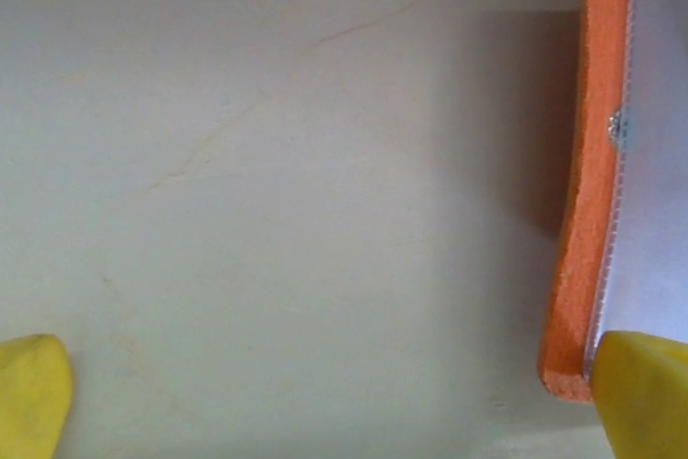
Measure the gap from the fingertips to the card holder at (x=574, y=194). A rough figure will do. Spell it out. two inches
